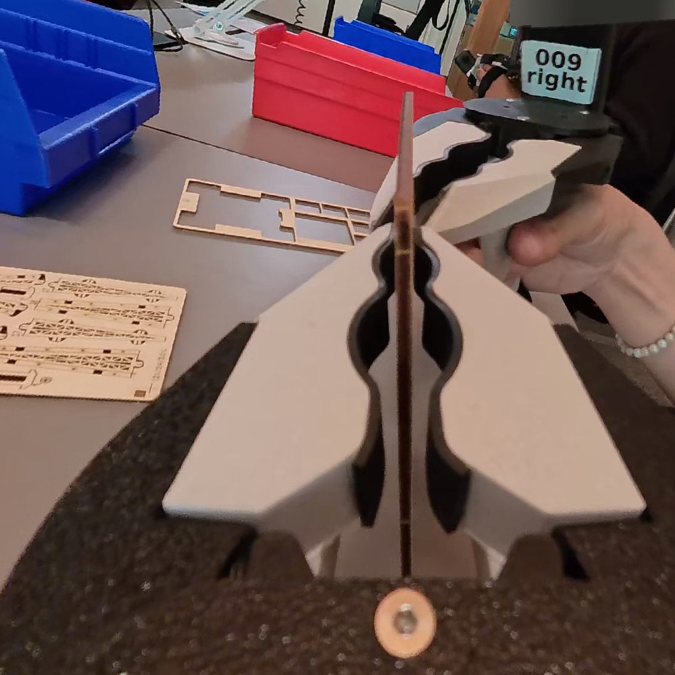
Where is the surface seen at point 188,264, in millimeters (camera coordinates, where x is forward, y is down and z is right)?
(336, -51, -93)

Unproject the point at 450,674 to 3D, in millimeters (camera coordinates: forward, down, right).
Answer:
(49, 31, 11)

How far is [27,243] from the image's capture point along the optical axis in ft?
1.03

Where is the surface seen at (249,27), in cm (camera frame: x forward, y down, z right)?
(129.0, -84.2, -23.0)

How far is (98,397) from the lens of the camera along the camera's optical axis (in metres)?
0.24

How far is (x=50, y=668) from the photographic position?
0.193 feet

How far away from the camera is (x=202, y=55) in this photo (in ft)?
2.85

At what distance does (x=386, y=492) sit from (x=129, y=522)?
0.559 ft

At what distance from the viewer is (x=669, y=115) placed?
0.83m

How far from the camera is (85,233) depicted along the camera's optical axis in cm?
33.7

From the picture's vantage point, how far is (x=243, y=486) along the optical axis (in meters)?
0.07

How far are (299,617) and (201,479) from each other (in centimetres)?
2.6

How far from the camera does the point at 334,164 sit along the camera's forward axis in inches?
22.63

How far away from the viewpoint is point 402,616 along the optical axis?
0.06 meters
